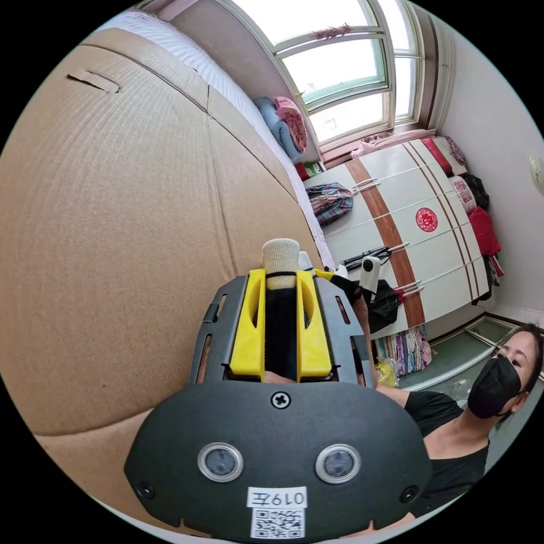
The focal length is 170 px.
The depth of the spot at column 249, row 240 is 14.1 in.
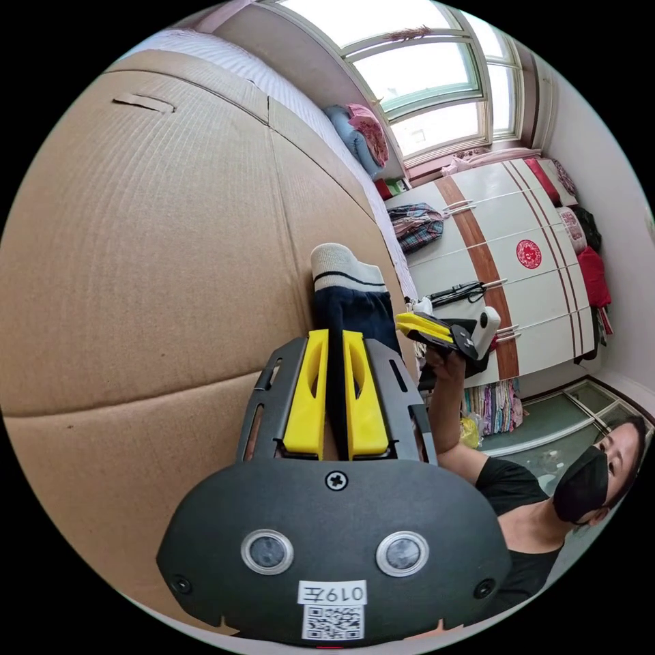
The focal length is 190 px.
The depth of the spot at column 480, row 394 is 90.5 in.
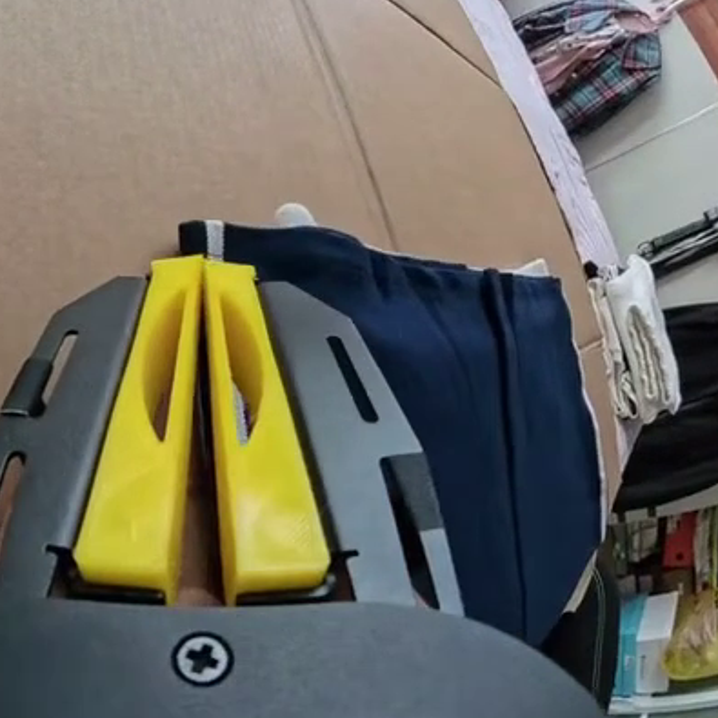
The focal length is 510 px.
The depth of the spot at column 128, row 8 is 12.1 in.
